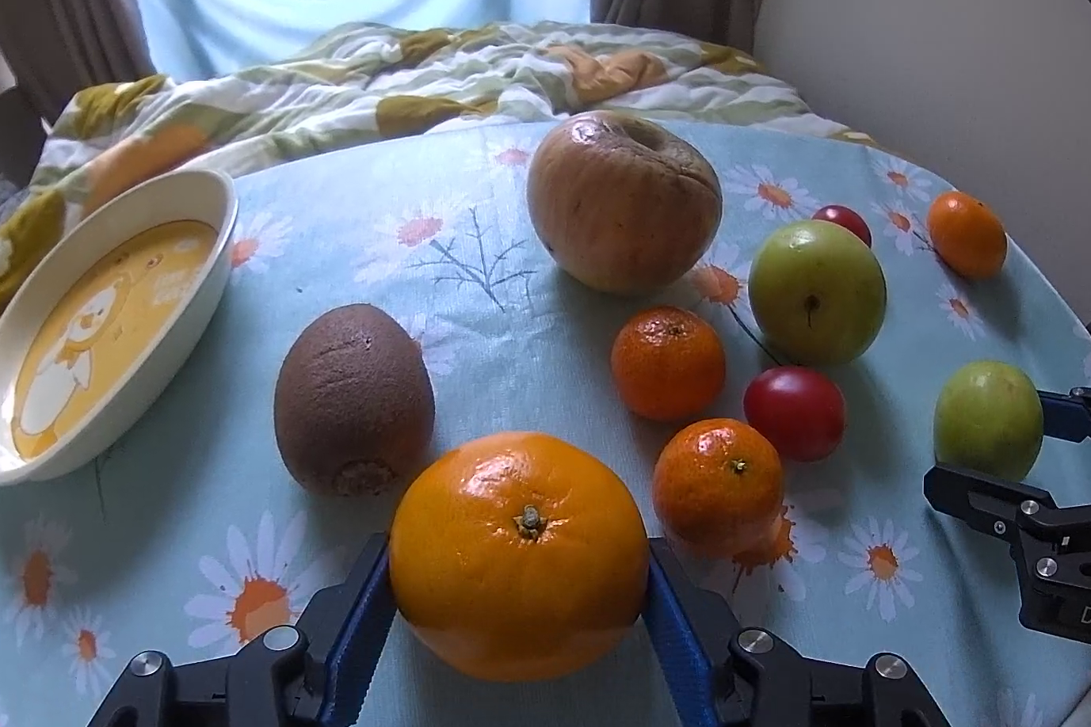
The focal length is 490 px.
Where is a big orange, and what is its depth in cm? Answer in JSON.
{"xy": [518, 556], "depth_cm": 8.6}
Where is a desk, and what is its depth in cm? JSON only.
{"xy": [366, 269], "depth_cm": 19.5}
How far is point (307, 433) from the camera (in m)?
0.12
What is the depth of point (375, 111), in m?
0.55
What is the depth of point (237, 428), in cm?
15.8
